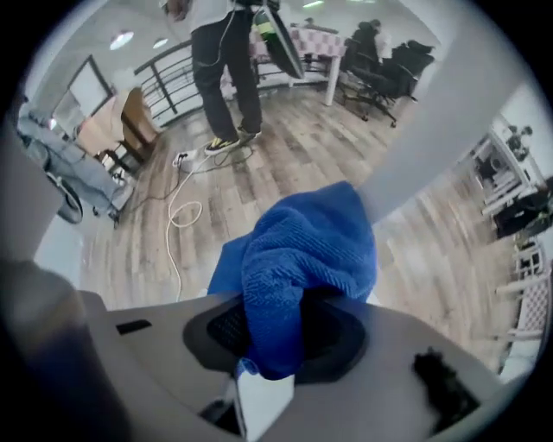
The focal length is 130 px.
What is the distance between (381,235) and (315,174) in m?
0.486

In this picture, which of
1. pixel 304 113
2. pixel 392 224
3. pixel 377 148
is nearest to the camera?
pixel 392 224

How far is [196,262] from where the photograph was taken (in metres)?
0.574

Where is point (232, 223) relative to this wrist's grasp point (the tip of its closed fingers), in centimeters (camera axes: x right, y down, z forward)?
(-22.9, -5.0, 53.1)

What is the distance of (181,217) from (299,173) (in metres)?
0.744

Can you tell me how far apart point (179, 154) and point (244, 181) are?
2.326ft

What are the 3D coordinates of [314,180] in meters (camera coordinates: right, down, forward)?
(0.199, -0.236, 0.704)

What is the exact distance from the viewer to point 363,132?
35.19 inches

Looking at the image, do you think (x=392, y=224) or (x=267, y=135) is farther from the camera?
(x=267, y=135)

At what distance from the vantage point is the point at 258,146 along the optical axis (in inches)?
33.47

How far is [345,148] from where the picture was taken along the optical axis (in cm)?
80.5

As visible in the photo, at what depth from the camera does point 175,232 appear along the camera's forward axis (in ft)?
2.105

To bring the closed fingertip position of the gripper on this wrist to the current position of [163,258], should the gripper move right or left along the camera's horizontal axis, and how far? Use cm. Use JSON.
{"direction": "left", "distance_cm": 64.8}

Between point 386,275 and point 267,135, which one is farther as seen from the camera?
point 267,135

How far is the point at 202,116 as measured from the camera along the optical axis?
1213 mm

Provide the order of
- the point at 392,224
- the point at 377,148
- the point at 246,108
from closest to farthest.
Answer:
the point at 392,224 < the point at 246,108 < the point at 377,148

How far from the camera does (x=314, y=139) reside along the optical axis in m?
0.853

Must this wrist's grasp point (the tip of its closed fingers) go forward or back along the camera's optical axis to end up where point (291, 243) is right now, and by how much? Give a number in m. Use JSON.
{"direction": "back", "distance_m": 0.026}

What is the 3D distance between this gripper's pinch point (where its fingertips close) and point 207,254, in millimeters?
597

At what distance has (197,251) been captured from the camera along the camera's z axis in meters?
0.593

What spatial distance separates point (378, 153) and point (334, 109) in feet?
2.488

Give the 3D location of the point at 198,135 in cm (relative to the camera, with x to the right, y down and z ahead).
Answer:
(-78.3, -84.5, 101.6)

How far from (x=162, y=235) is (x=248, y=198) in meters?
0.583

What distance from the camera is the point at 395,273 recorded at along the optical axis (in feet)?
1.591

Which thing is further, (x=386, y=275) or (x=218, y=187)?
(x=218, y=187)

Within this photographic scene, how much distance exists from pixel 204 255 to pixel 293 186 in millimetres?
586

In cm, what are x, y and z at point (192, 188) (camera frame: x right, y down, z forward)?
(-56.6, -22.3, 75.0)
